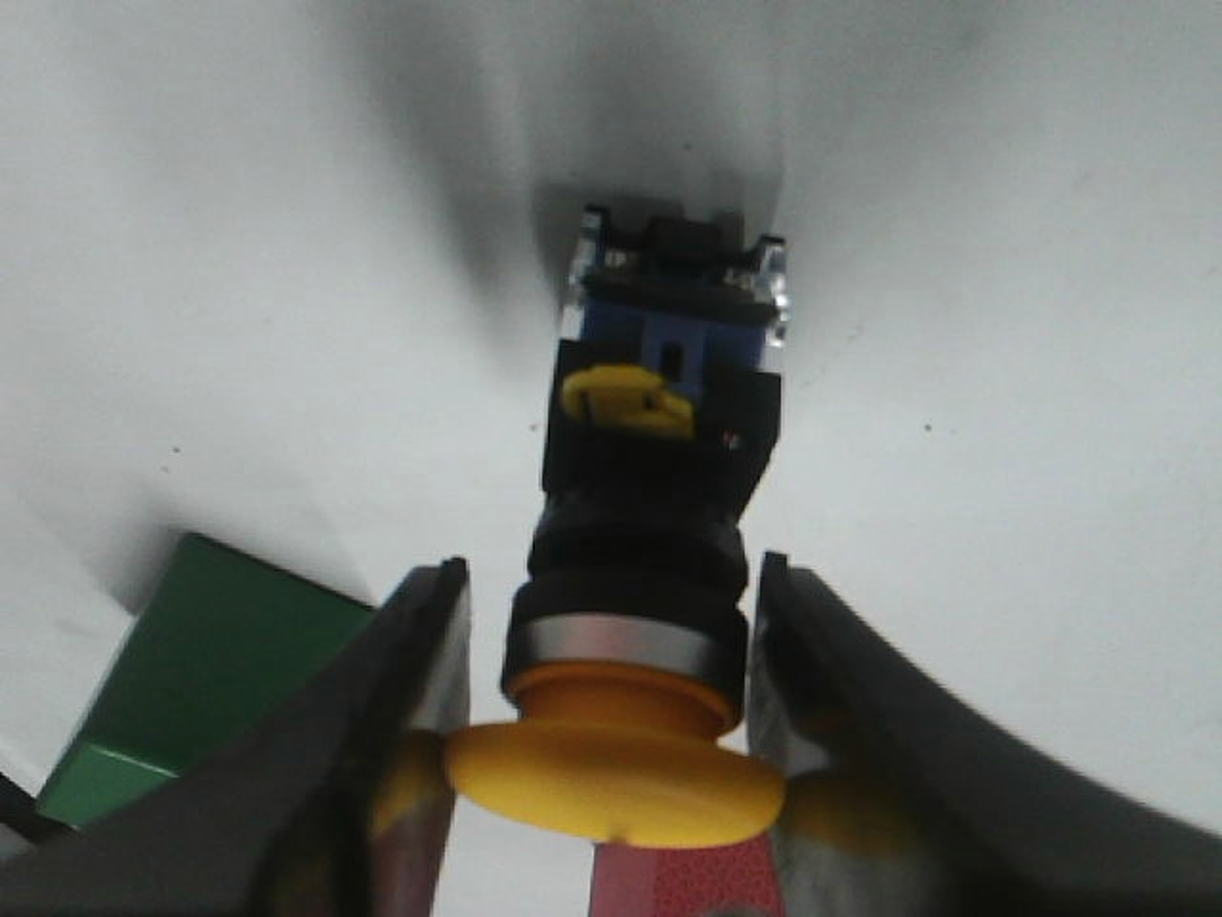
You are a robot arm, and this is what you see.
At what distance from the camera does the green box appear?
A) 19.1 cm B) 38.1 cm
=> A
